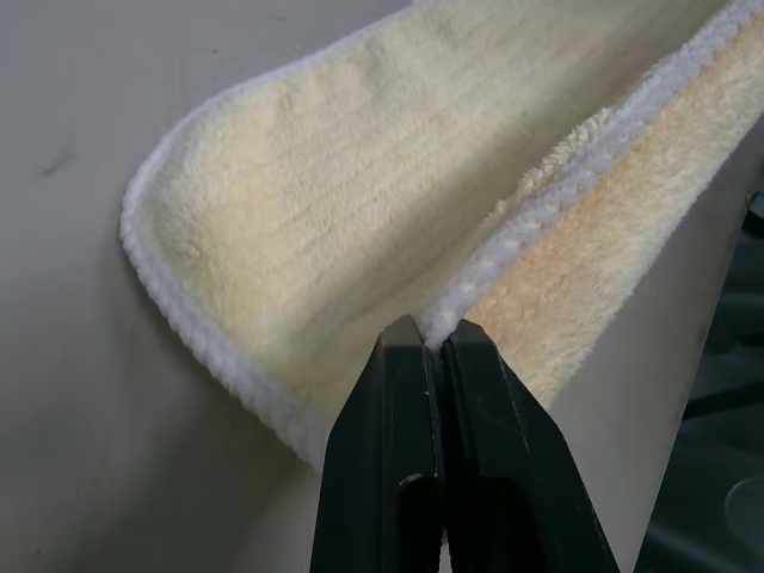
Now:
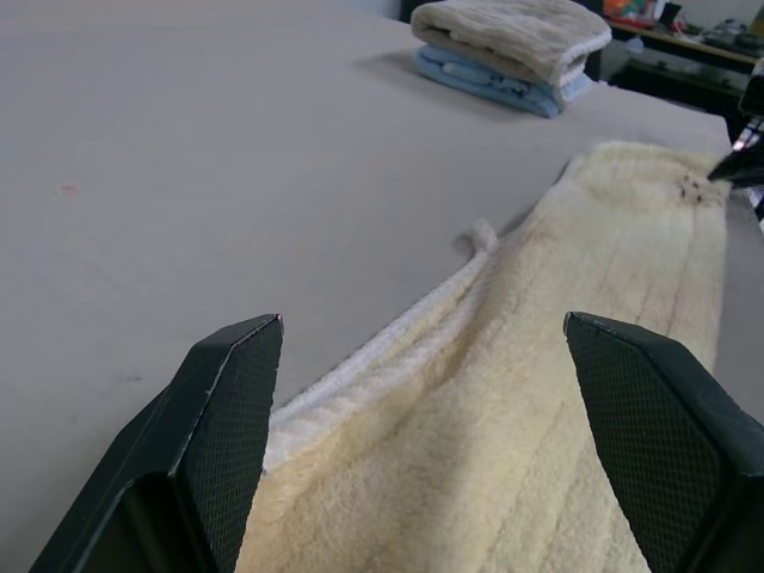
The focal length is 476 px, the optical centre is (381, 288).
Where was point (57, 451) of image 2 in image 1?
[271, 46]
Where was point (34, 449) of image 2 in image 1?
[258, 44]
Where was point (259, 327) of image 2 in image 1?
on the gripper
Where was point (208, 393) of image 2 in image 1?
on the gripper
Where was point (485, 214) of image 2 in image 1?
out of view
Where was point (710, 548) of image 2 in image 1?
on the gripper
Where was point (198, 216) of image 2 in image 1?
out of view
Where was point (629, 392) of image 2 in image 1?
on the gripper
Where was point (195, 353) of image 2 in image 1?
on the gripper
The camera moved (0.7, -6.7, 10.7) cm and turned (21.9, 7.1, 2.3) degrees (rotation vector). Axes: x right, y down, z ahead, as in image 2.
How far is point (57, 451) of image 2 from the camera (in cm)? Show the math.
Match in image 1: (271, 46)
Lens distortion: small
Without the rotation = (271, 46) rotated by (-21.9, -7.1, -2.3) degrees = (216, 247)
Parallax in y = 247 - 451 = -204 px
Pixels from centre = 247 - 288 = -41 px
Depth = (focal length × move down - pixels from centre × move ahead) / parallax = (476 × (-6.7) - (-41) × 10.7) / (-204) = (-3189.2 - (-438.7)) / (-204) = -2750.5 / (-204) = 13.5 cm
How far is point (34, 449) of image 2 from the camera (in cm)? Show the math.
Match in image 1: (258, 44)
Lens distortion: small
Without the rotation = (258, 44) rotated by (-21.9, -7.1, -2.3) degrees = (204, 245)
Parallax in y = 245 - 449 = -204 px
Pixels from centre = 245 - 288 = -43 px
Depth = (focal length × move down - pixels from centre × move ahead) / parallax = (476 × (-6.7) - (-43) × 10.7) / (-204) = (-3189.2 - (-460.1)) / (-204) = -2729.1 / (-204) = 13.4 cm
